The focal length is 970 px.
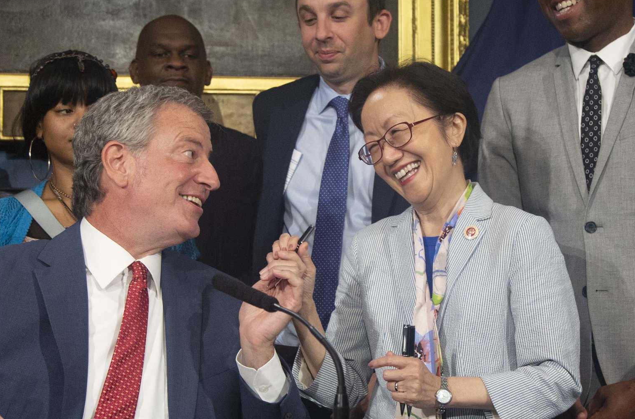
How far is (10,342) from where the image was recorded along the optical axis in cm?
217

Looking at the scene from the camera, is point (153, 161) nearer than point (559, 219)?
Yes

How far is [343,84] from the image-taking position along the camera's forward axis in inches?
131

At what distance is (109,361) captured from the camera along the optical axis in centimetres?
221

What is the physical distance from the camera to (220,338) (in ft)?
7.63

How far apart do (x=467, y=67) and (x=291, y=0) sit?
0.81 meters

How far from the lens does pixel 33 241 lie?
2.39m

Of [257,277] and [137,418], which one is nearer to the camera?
[137,418]

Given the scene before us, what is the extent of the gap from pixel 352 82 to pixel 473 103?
2.63 feet

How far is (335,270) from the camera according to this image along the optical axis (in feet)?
10.2

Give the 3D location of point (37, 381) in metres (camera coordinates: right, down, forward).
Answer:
(-0.62, 0.38, 2.13)

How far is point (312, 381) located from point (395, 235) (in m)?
0.43

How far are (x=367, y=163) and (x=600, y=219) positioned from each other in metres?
0.70

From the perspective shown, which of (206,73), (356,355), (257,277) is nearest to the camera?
(356,355)

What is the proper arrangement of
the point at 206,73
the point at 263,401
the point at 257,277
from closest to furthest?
the point at 263,401 < the point at 257,277 < the point at 206,73

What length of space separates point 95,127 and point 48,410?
75 centimetres

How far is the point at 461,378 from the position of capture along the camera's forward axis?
2173 millimetres

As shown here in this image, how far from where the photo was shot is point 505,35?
4.17 metres

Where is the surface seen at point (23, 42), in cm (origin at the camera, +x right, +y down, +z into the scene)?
(-121, -68, 395)

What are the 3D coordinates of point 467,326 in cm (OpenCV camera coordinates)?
(36, 28, 232)

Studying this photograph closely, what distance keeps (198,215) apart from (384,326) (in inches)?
21.4

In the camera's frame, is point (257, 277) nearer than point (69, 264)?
No

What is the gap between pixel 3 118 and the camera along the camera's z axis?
3905 millimetres
